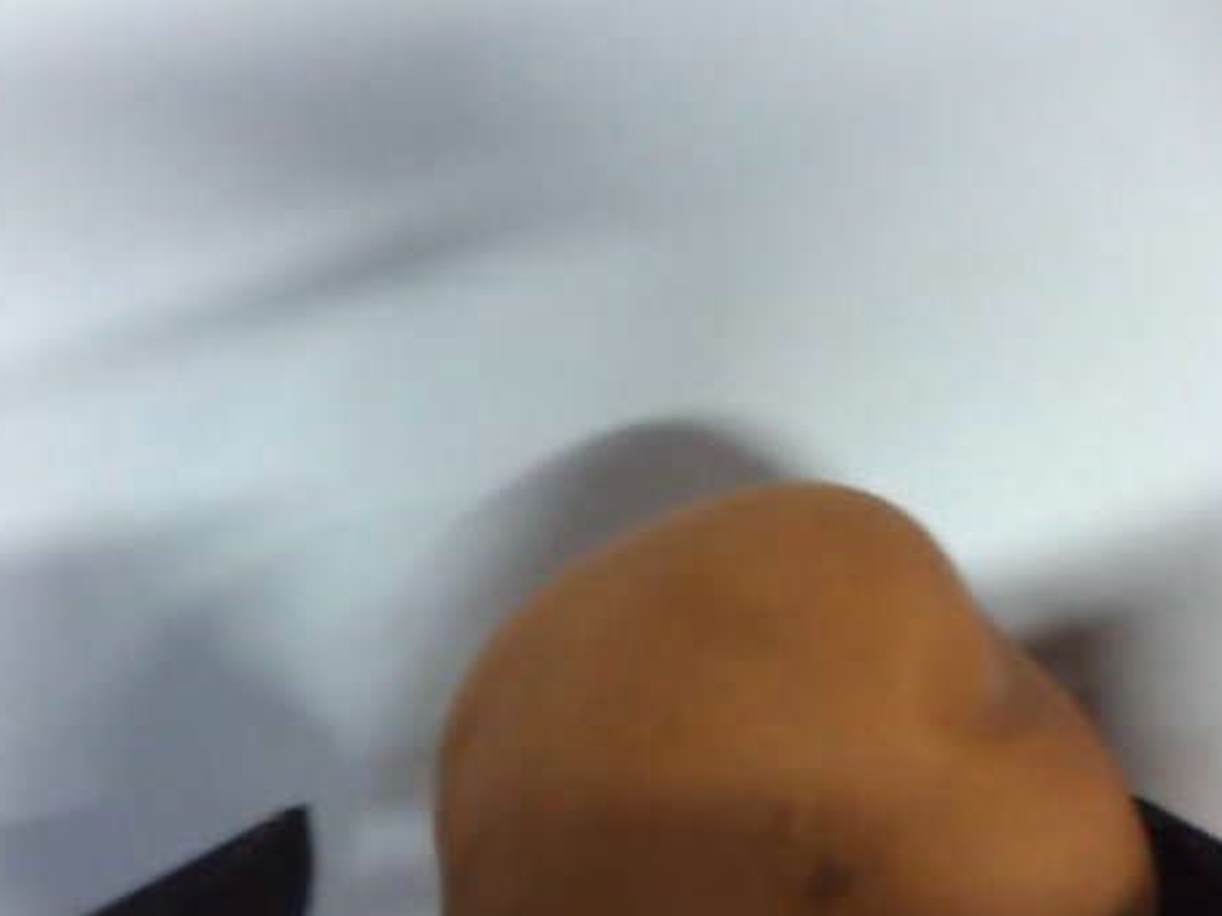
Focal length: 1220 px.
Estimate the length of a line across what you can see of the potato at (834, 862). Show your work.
Actual size ~ 6.0 cm
Edges: (441, 862), (1148, 862)
Size in pixels = 1148 - 441 = 707 px
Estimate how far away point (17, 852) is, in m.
0.155
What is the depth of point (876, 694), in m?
0.097
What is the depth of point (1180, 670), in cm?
16.1
